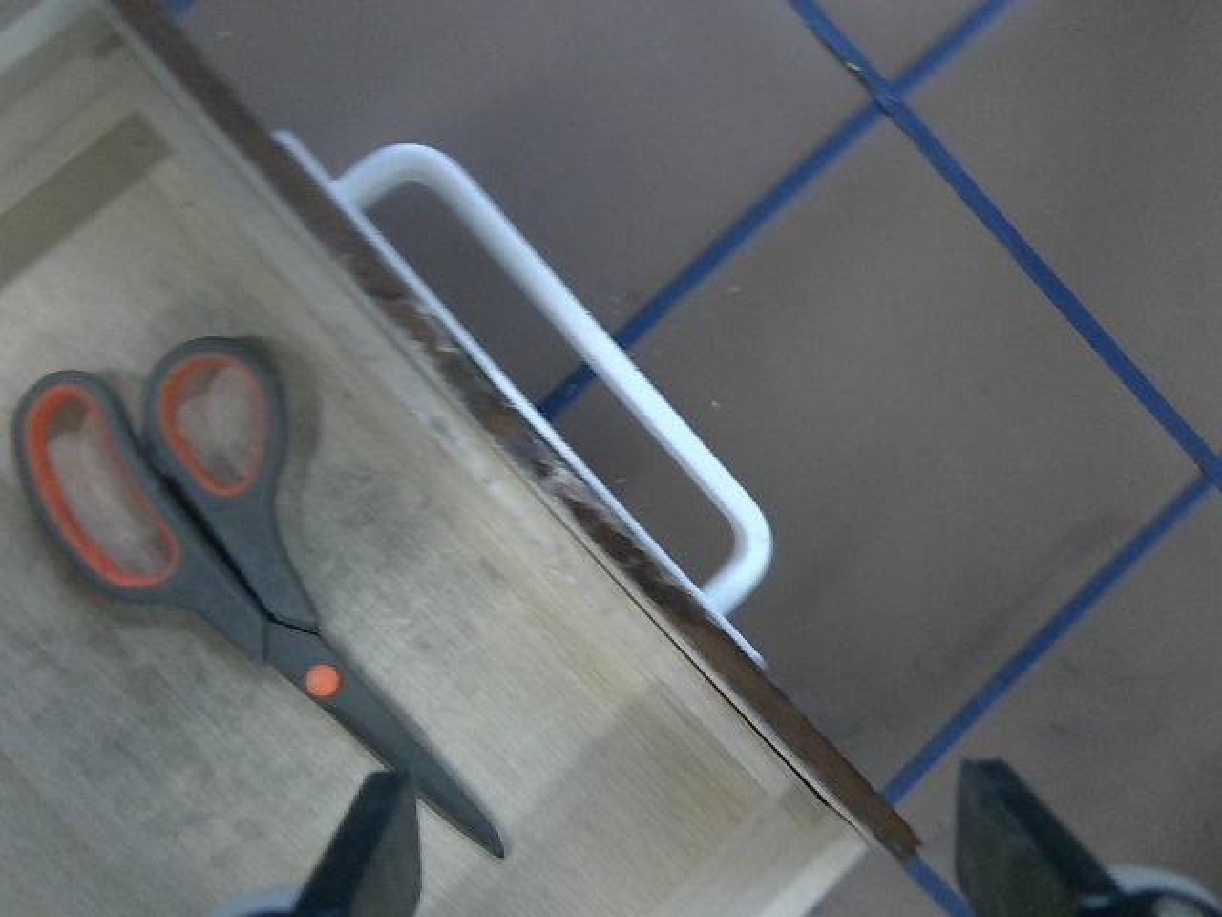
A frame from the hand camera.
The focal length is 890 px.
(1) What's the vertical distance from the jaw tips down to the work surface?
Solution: I'd estimate 9.6 inches.
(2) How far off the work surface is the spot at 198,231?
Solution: Its height is 4.5 inches.
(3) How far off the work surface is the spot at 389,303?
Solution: It's 7.0 inches up.
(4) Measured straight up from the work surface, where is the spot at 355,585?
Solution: It's 4.6 inches up.
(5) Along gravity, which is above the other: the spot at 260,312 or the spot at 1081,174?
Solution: The spot at 260,312 is higher.
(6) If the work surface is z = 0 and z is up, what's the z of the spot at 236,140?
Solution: It's 7.1 inches up.
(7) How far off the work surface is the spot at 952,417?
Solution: Its height is 0.0 inches.
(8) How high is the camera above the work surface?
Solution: It's 15.8 inches up.
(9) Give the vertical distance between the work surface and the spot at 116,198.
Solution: It's 4.6 inches up.
